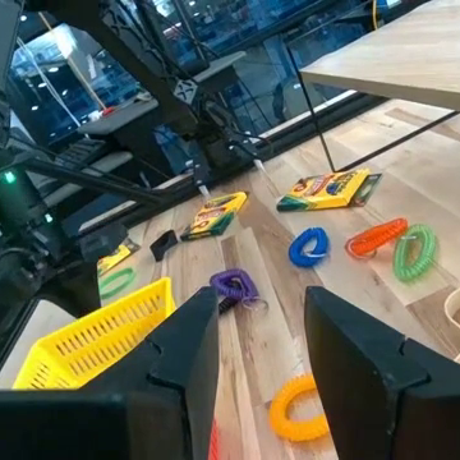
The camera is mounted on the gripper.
Does a push to the left in the image carry the orange coil near column 364, row 243 away from or toward the purple coil near column 234, row 285?
toward
Which direction, left or right, is a sideways-moving arm going if it passes over the orange coil near column 364, row 243 before the purple coil near column 234, row 285?
left
